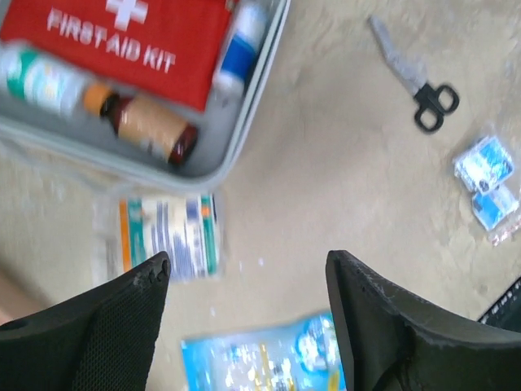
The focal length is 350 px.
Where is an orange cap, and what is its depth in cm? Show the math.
Position in the image: (98, 91)
Opposite edges: (87, 110), (104, 84)
Size in pixels = √((104 - 87)² + (110 - 84)²) = 31 px
Actual size ≈ 2.6 cm
Distance from the camera = focal length × actual size / size in pixels = 350 × 2.6 / 31 = 29.4 cm
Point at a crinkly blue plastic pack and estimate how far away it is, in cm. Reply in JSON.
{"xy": [281, 358], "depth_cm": 36.0}
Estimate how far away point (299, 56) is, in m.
0.38
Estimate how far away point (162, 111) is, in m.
0.31
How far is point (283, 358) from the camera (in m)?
0.36
